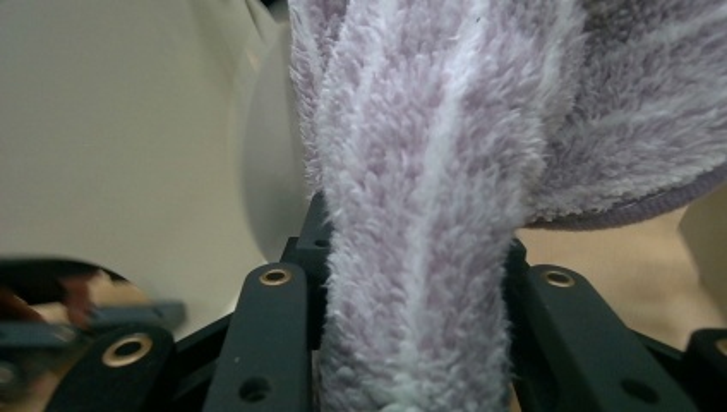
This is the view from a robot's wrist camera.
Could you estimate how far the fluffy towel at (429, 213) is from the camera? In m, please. 0.064
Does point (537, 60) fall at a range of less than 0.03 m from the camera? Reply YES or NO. NO
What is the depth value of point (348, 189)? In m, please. 0.070
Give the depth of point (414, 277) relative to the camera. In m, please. 0.064
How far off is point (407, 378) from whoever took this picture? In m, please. 0.060
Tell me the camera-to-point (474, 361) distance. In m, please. 0.063
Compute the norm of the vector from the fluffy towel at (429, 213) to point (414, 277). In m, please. 0.011
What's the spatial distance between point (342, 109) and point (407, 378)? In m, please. 0.050
